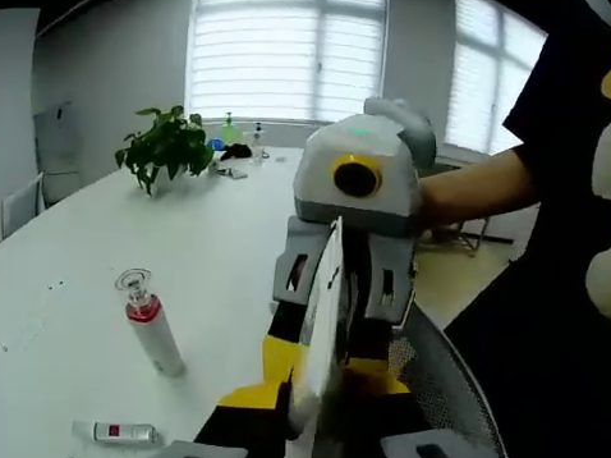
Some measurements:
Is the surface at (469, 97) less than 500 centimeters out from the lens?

Yes.

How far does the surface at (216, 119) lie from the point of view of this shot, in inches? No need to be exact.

~89 inches.

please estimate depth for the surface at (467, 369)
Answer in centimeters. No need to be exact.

~19 centimeters.

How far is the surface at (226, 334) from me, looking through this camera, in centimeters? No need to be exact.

~40 centimeters.

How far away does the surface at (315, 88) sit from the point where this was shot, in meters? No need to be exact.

~2.21 meters.

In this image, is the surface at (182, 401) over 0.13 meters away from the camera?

Yes.

